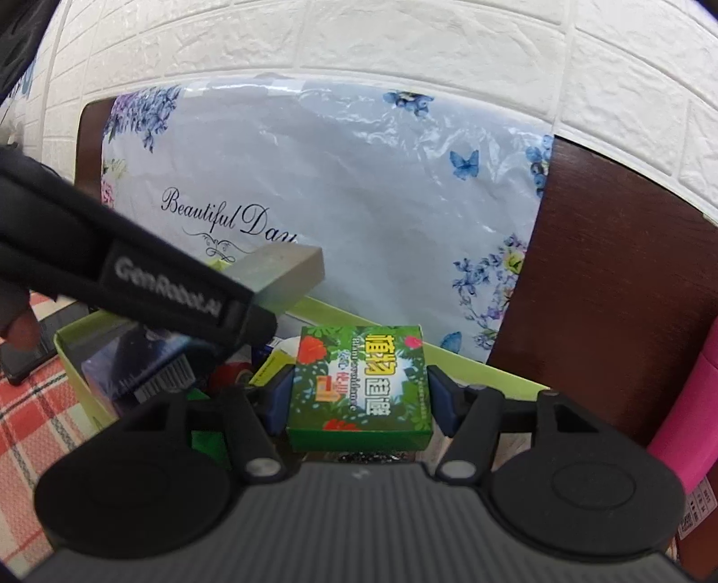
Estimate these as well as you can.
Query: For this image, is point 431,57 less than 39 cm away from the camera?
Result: Yep
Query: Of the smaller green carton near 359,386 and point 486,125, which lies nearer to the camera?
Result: smaller green carton near 359,386
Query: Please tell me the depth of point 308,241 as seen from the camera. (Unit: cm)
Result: 23.6
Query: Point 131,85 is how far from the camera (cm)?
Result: 29.5
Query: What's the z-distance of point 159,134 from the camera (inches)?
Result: 10.4
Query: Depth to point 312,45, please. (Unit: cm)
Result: 20.8
